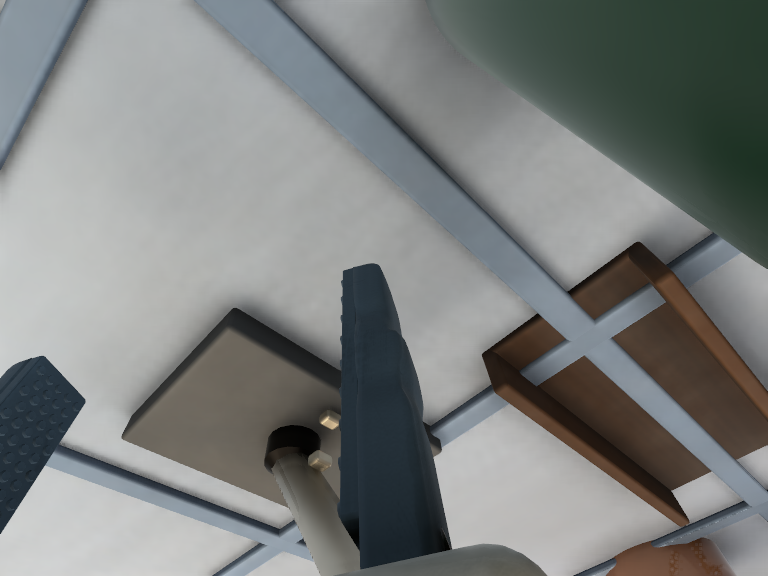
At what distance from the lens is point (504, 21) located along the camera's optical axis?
6.7 cm

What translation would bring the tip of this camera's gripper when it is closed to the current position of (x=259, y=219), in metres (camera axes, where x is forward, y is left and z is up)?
(0.044, 0.040, 0.031)

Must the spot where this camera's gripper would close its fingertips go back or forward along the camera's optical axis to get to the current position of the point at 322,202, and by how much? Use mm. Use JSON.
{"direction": "forward", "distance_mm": 41}

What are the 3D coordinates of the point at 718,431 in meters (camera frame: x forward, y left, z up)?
(0.273, -0.204, -0.087)

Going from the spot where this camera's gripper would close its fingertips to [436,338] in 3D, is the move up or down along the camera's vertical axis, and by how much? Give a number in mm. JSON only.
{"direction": "down", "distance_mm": 21}

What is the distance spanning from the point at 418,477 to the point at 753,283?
22.6 cm

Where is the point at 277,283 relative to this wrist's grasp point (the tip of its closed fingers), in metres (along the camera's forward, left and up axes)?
(0.062, 0.037, 0.006)

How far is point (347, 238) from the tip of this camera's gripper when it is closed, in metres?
0.057

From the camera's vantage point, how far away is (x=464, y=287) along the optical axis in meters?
0.205

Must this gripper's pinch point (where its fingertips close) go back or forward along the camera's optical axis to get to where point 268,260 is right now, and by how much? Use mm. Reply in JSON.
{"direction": "forward", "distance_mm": 55}

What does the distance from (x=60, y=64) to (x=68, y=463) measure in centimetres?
21.3

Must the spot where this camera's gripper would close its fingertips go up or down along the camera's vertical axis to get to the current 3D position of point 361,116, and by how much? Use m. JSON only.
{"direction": "up", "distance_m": 0.062}

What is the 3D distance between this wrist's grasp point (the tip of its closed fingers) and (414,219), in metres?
0.062

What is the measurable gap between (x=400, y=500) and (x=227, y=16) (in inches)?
5.58

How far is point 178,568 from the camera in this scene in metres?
0.339

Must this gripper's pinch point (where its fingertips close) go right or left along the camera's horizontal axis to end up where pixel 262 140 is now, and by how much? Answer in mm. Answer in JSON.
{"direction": "left", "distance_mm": 34}

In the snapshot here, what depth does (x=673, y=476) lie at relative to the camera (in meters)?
0.299

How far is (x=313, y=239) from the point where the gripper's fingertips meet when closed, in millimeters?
59

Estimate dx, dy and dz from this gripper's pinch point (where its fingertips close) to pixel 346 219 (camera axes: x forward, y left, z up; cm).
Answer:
(4.6, 0.5, 3.1)

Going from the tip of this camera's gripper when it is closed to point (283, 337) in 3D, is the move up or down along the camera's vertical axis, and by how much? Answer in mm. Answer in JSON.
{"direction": "down", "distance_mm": 20}
